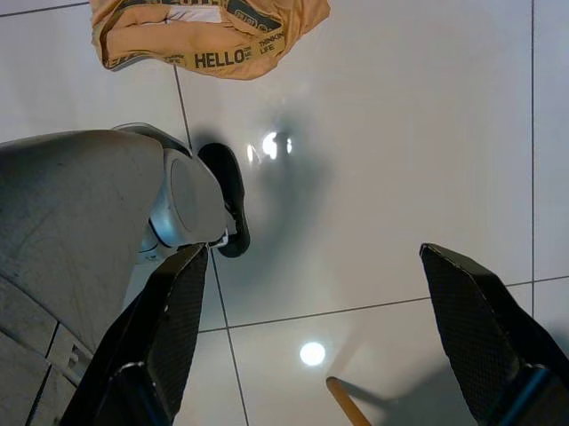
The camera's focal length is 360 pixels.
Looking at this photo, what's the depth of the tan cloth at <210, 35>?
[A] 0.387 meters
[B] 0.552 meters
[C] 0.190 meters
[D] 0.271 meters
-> B
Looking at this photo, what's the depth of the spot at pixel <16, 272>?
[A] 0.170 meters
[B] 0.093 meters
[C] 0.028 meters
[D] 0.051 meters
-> B
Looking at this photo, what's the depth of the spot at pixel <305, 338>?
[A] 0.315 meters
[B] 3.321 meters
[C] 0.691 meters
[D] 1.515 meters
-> C
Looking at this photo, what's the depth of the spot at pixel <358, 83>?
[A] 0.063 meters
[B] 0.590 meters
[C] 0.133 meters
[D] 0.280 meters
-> B
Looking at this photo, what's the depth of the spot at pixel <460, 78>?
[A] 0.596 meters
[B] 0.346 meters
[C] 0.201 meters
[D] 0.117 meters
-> A
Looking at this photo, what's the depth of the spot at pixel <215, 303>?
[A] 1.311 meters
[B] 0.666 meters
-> B
